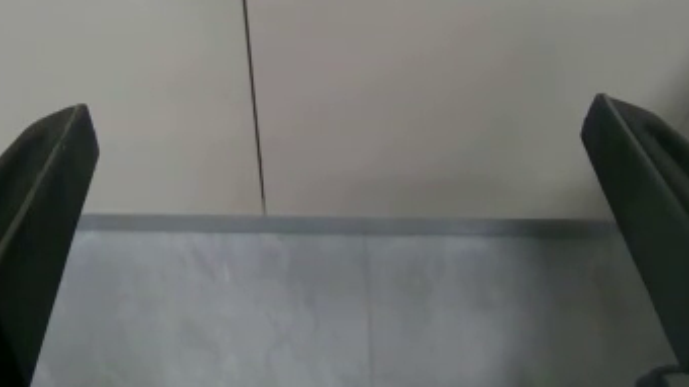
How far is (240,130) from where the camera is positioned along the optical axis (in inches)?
24.26

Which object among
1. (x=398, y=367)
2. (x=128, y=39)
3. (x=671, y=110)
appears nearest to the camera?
(x=128, y=39)

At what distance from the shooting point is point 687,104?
2.026 ft

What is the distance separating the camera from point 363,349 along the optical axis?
74.6 cm

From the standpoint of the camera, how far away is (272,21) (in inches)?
20.30

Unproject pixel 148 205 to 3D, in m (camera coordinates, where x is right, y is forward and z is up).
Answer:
(-0.214, 0.701, -0.013)

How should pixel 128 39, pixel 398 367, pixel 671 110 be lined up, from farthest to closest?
pixel 398 367 > pixel 671 110 > pixel 128 39

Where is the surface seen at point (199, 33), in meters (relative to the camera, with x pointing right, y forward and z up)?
(-0.119, 0.521, 0.130)

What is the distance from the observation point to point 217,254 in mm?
800

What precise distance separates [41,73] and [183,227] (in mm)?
308

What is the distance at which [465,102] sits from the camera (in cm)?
60.1

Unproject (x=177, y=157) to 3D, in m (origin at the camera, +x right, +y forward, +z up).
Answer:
(-0.167, 0.641, 0.037)

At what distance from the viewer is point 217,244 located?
0.81m

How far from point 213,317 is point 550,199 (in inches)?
15.51

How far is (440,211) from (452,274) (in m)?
0.11

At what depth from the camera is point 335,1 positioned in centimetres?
50.3

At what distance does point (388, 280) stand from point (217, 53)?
37.3cm

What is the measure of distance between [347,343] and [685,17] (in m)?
0.46

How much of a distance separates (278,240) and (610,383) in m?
0.40

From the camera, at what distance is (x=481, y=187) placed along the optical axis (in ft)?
2.31

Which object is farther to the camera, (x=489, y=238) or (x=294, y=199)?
(x=489, y=238)

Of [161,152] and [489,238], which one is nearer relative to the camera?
[161,152]

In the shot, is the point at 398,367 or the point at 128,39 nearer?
the point at 128,39
